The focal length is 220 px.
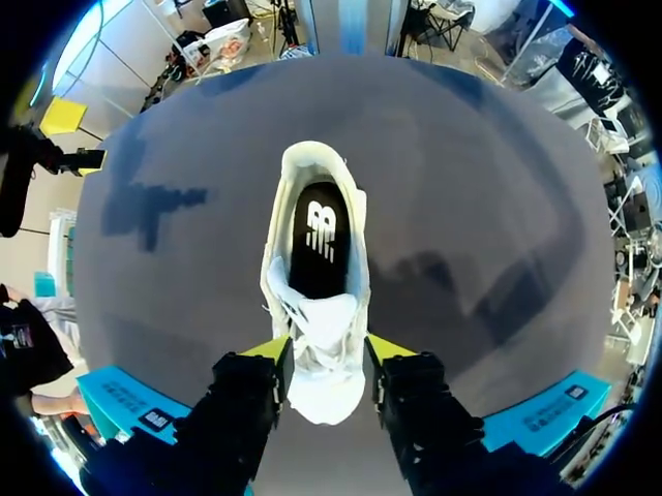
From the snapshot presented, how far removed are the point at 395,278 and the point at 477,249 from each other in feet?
0.398

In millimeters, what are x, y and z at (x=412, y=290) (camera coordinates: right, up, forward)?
(98, -45, 243)

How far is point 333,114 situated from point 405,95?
12.4cm

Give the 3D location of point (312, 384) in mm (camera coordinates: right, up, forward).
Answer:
(-13, -103, 149)

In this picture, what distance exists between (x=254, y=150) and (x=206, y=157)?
0.088 metres

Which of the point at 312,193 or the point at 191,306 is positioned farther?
the point at 191,306

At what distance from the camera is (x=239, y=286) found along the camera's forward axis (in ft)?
0.857

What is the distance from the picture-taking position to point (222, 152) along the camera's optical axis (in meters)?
0.278

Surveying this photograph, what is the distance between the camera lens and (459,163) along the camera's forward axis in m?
0.249

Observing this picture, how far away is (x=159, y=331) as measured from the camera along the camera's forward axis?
26.9 centimetres

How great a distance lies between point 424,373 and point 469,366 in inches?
9.51

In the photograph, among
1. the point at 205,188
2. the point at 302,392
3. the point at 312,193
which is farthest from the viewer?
the point at 205,188

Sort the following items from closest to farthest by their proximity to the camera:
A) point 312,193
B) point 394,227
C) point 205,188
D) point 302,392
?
point 302,392
point 312,193
point 394,227
point 205,188

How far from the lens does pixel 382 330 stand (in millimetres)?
243

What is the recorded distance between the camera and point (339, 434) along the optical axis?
235 millimetres

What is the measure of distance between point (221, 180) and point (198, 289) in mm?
159

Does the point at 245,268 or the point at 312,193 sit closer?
the point at 312,193

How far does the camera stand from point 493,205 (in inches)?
9.47

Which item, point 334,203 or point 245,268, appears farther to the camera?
point 245,268

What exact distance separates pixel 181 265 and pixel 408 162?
0.349 meters

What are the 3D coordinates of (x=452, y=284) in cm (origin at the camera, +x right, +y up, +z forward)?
(15.3, -3.9, 24.0)

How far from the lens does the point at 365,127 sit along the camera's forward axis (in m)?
0.262

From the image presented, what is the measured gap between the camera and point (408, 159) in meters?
0.255
